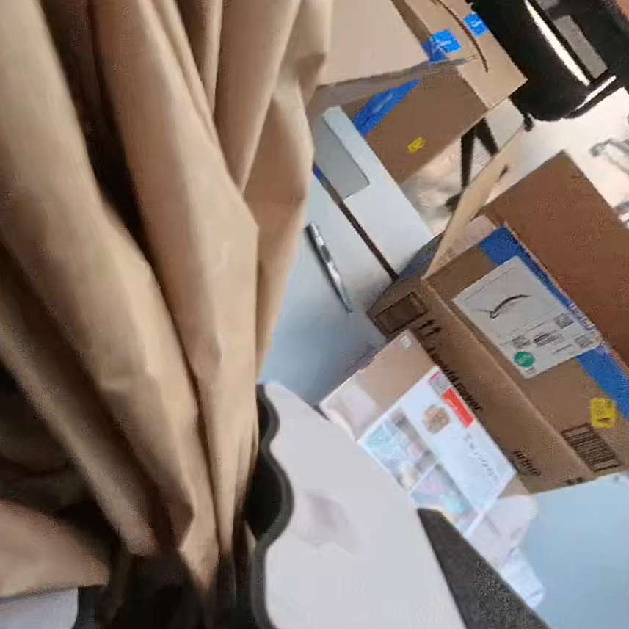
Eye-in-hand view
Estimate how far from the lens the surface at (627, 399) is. Its depth is about 86.7 cm.
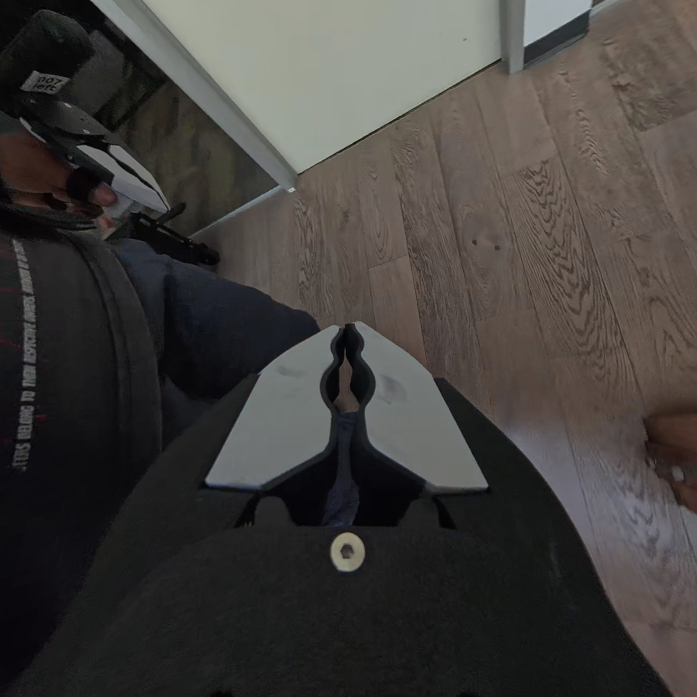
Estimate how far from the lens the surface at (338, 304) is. Its depth is about 118.8 cm.
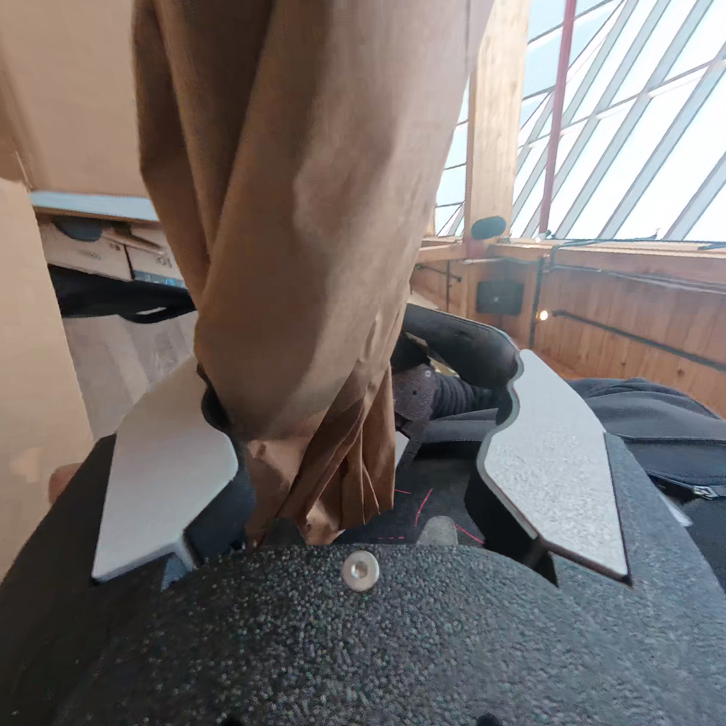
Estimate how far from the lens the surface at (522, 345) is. Its depth is about 405.8 cm.
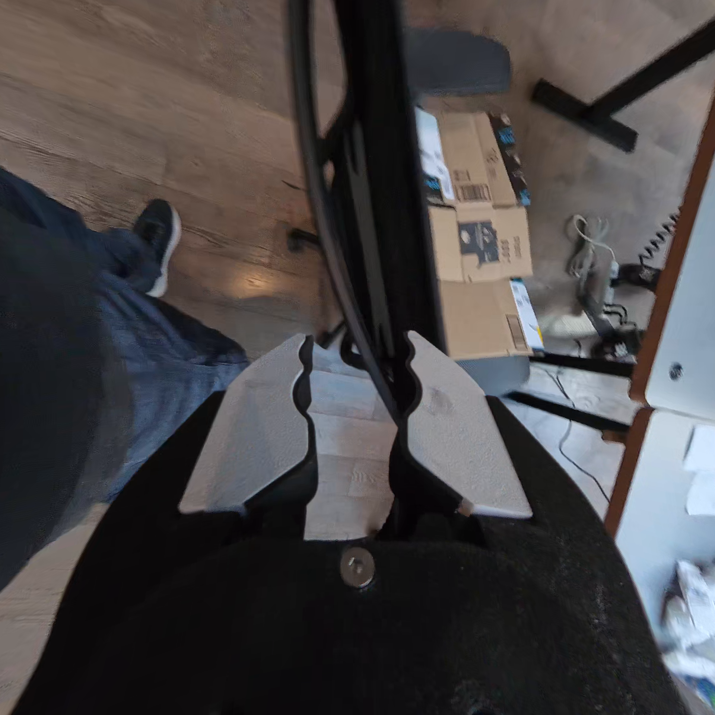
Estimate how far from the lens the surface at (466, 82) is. Its depth is about 46.5 cm.
